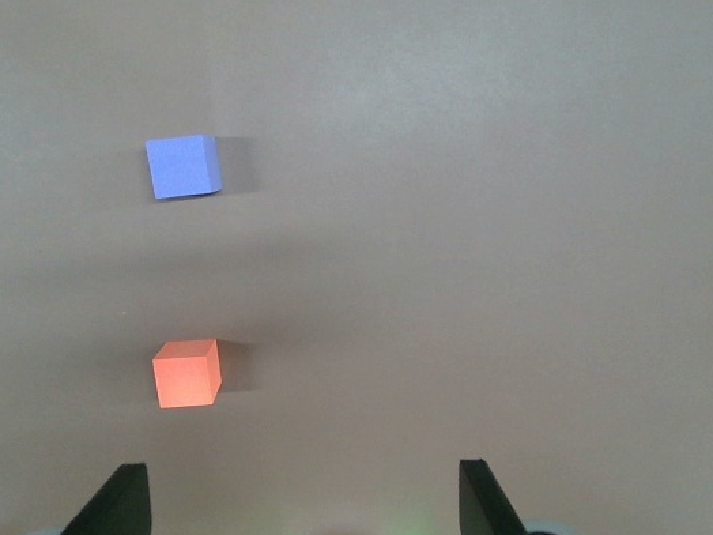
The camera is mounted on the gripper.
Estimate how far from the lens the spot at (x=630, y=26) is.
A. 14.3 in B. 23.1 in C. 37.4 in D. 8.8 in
B
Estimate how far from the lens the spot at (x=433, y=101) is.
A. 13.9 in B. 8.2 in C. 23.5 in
C
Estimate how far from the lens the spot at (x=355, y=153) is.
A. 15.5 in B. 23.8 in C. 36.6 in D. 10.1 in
B
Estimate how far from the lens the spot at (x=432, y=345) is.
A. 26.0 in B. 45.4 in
A
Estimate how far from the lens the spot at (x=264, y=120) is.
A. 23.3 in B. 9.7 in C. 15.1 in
A
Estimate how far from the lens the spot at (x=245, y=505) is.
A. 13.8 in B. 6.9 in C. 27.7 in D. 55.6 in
C
